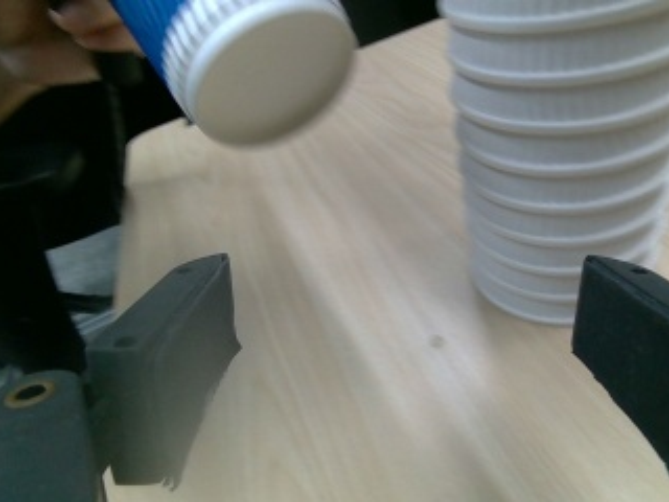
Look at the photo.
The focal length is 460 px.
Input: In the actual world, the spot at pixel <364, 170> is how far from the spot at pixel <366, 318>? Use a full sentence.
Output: The actual distance between the spot at pixel <364, 170> and the spot at pixel <366, 318> is close to 135mm.
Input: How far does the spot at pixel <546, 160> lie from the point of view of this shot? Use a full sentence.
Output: In camera coordinates, the spot at pixel <546, 160> has a depth of 137mm.
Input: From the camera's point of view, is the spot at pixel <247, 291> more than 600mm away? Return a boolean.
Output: false
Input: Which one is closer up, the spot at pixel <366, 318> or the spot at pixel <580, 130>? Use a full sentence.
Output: In the depth comparison of the spot at pixel <366, 318> and the spot at pixel <580, 130>, the closer one is the spot at pixel <580, 130>.
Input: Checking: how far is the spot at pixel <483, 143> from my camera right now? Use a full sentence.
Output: The spot at pixel <483, 143> has a depth from the camera of 150mm.
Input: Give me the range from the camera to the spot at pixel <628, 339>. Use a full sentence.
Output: From the lens, the spot at pixel <628, 339> is about 79mm away.
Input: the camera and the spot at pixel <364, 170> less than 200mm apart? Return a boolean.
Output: false
